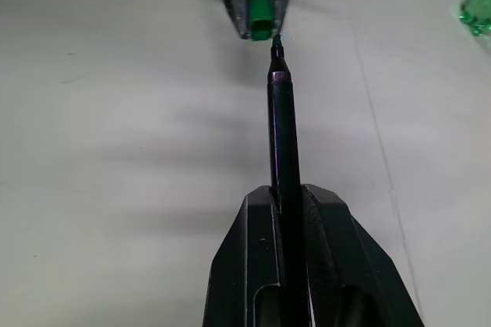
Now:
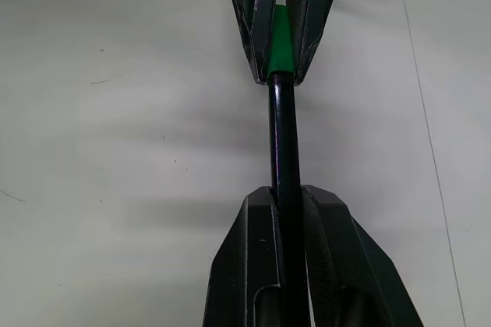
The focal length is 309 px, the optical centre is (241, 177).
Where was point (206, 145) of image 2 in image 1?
[173, 135]
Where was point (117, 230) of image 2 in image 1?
[93, 211]
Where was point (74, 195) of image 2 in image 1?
[52, 182]
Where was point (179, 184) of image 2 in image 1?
[150, 169]
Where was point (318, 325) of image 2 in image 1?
on the gripper
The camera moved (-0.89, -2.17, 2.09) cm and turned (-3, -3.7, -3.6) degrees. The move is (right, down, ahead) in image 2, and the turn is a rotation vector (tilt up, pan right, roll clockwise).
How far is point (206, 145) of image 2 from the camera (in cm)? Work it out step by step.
In image 1: (173, 135)
Lens distortion: small
Without the rotation = (173, 135) rotated by (3, 3.7, 3.6) degrees = (196, 115)
Disparity in y = 115 - 145 = -30 px
Pixels from centre = 115 - 177 = -62 px
Depth = (focal length * move down - pixels from centre * move ahead) / disparity = (309 * (-2.17) - (-62) * 2.09) / (-30) = (-670.53 - (-129.58)) / (-30) = -540.95 / (-30) = 18.0 cm
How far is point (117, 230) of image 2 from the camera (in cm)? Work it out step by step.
In image 1: (93, 211)
Lens distortion: small
Without the rotation = (93, 211) rotated by (3, 3.7, 3.6) degrees = (116, 186)
Disparity in y = 186 - 230 = -44 px
Pixels from centre = 186 - 177 = 9 px
Depth = (focal length * move down - pixels from centre * move ahead) / disparity = (309 * (-2.17) - 9 * 2.09) / (-44) = (-670.53 - 18.81) / (-44) = -689.34 / (-44) = 15.7 cm
